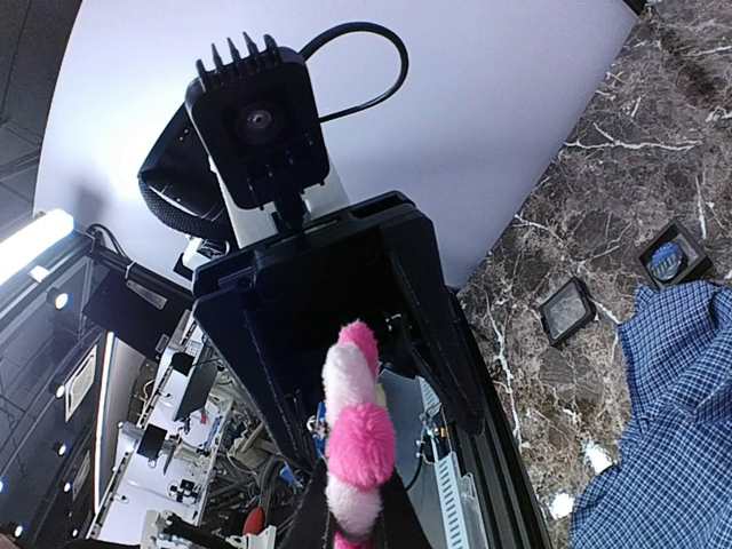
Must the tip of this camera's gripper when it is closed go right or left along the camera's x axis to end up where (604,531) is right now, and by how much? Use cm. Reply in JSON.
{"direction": "right", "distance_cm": 20.2}

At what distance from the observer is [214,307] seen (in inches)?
5.32

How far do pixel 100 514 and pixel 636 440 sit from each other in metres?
3.724

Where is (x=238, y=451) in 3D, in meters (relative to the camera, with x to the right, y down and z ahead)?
(-0.829, 1.241, 2.495)

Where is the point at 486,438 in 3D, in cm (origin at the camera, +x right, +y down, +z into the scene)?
(17.6, 22.0, 47.8)

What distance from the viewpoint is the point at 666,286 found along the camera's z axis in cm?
31.2

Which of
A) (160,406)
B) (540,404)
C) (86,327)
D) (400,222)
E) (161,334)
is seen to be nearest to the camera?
(400,222)

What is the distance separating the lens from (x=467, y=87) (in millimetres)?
594

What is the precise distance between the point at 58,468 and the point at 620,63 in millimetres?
6246

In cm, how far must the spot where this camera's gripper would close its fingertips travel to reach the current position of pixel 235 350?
6.1

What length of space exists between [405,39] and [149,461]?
12.563ft

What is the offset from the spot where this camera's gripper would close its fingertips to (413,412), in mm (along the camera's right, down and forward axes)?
(104, 197, 585)

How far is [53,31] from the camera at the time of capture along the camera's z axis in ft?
6.408

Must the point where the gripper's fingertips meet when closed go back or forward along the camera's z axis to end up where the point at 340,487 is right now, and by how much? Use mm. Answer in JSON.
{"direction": "back", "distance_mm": 25}

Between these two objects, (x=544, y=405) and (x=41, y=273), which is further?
(x=41, y=273)

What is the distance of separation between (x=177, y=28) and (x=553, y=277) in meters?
0.735

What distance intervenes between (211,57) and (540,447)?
2.498ft

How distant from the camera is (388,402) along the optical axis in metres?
0.788

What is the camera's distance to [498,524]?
0.378 meters

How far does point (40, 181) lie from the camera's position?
0.676 metres

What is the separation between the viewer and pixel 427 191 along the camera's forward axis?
689mm

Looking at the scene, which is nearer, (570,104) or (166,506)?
(570,104)

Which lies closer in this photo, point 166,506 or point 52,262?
point 52,262

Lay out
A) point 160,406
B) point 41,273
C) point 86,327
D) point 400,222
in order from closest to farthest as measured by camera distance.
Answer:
1. point 400,222
2. point 41,273
3. point 160,406
4. point 86,327

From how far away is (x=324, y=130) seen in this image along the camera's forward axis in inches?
25.21

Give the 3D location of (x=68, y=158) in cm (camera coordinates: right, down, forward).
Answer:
(-61.4, -24.9, 65.4)

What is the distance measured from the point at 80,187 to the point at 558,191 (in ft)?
3.060
